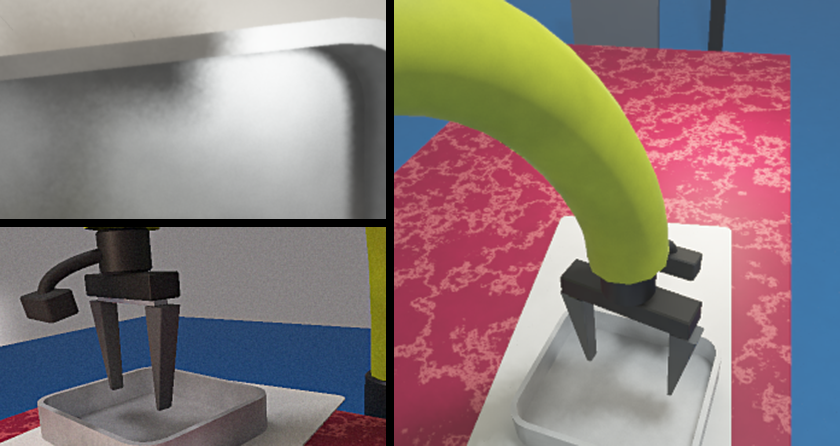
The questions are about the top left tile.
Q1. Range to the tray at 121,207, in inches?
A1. Somewhere near 5.4 inches.

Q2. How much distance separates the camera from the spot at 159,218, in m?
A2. It's 0.137 meters away.

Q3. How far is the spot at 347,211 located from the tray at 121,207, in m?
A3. Somewhere around 0.092 meters.

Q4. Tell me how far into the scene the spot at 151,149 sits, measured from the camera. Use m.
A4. Estimated at 0.133 meters.

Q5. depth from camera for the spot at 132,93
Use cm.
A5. I'd estimate 13.0 centimeters.

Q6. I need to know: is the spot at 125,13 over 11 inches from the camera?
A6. nope

